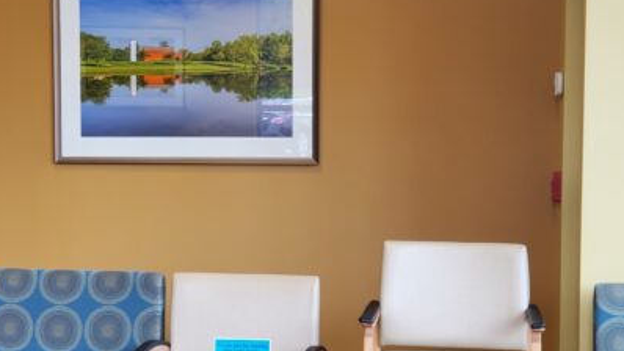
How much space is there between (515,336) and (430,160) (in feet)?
4.44

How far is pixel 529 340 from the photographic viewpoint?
4.16 m

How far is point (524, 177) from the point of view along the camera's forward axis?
5440 millimetres

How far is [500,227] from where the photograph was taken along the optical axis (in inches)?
215

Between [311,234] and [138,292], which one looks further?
[311,234]

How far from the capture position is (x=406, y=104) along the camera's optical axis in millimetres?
5477

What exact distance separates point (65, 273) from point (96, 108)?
61.5 inches

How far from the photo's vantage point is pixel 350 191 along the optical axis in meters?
5.52

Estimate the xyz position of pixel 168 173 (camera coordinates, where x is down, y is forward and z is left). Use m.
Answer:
(-0.01, 5.59, 0.73)

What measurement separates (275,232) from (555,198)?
4.53 ft

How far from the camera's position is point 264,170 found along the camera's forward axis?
555cm

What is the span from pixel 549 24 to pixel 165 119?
1945mm

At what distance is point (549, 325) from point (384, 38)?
162 cm

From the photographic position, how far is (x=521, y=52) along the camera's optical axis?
5417 mm

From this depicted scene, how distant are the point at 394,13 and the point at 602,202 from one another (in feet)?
5.42

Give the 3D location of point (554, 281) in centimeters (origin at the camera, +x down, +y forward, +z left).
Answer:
(51, 538, -117)

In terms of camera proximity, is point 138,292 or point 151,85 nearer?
point 138,292

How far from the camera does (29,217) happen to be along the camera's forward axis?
566 centimetres

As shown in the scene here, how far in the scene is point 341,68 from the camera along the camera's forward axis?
5.50 m

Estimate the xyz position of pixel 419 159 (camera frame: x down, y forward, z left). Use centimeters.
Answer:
(-8, 548, -53)

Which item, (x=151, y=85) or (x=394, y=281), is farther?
(x=151, y=85)
